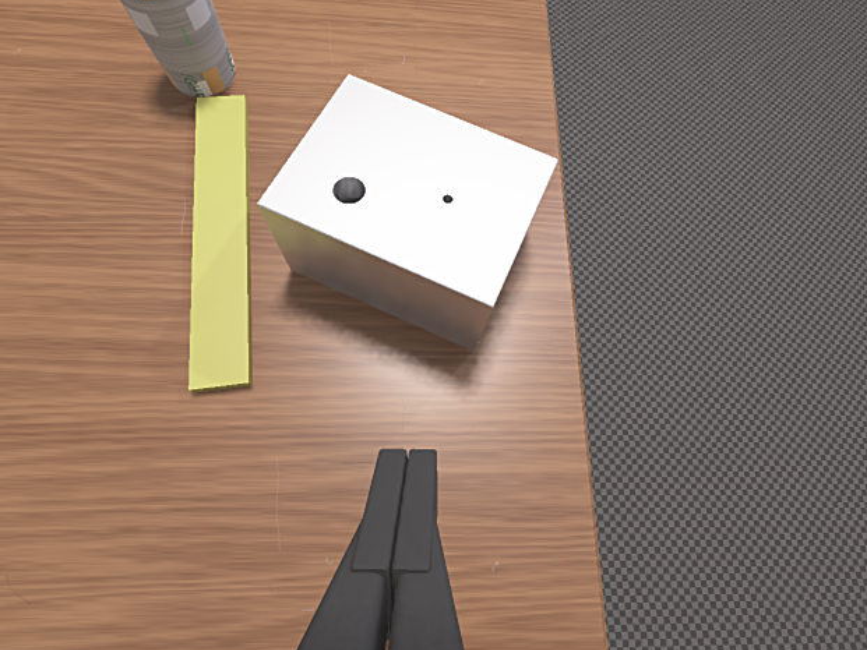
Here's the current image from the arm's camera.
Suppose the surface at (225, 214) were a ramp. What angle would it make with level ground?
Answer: 0°
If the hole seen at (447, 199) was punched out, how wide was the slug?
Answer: 0.4cm
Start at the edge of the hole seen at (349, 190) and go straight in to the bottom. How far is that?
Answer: 1.3cm
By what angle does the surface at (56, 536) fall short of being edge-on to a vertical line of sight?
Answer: 90°
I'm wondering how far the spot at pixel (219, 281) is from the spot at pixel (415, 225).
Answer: 9.4cm
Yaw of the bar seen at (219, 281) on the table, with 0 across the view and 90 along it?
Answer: 82°
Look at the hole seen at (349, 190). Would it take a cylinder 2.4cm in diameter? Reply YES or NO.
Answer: NO
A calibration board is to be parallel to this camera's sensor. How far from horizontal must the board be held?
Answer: 20°
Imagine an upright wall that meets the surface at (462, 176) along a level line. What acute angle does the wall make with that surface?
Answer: 90°
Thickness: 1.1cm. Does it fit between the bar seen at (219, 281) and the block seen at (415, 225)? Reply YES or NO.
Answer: YES
